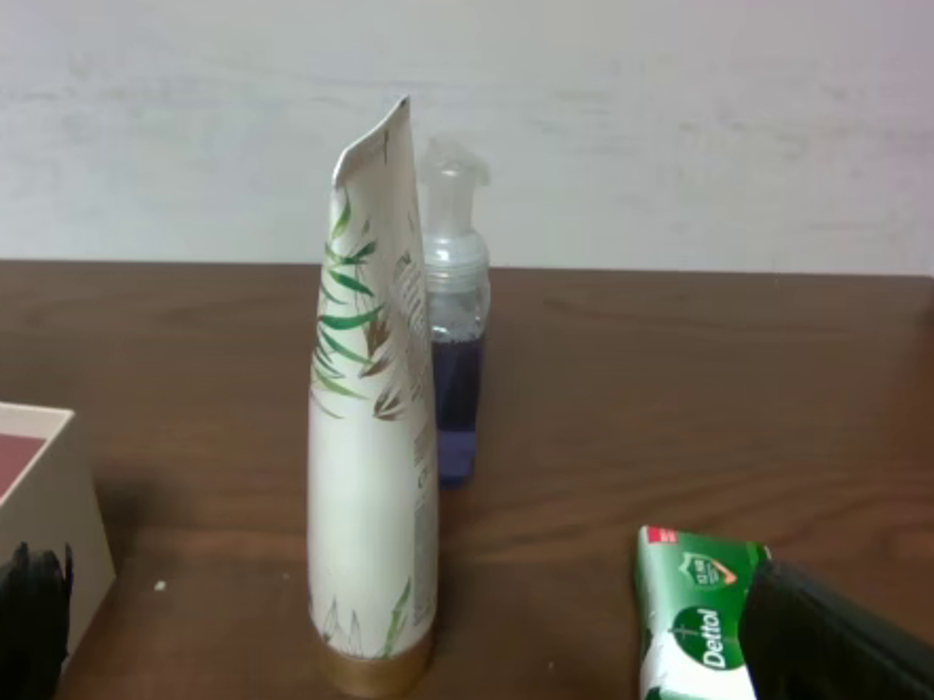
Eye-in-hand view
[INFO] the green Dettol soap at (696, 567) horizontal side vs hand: right
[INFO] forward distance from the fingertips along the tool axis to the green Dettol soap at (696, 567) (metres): 0.157
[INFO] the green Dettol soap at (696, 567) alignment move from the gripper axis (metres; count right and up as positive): 0.124, -0.130
